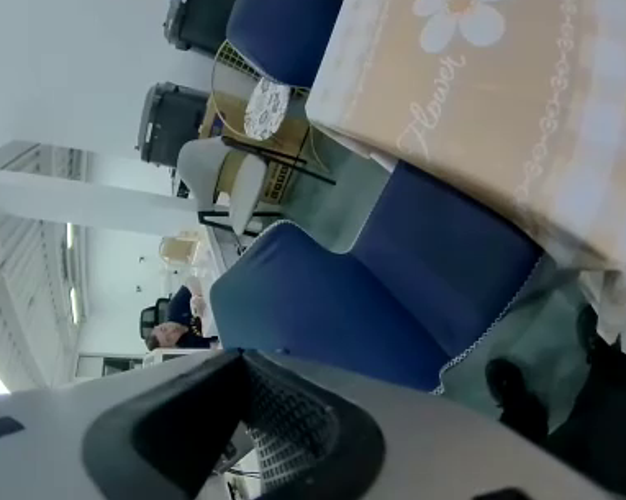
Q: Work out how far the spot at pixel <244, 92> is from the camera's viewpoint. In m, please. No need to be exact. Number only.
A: 1.71
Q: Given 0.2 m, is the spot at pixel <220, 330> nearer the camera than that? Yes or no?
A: no
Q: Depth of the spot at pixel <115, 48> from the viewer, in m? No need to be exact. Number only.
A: 1.18
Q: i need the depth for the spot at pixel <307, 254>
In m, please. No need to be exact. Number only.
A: 0.56
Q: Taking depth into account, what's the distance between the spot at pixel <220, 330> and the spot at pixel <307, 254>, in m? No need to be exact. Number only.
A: 0.25
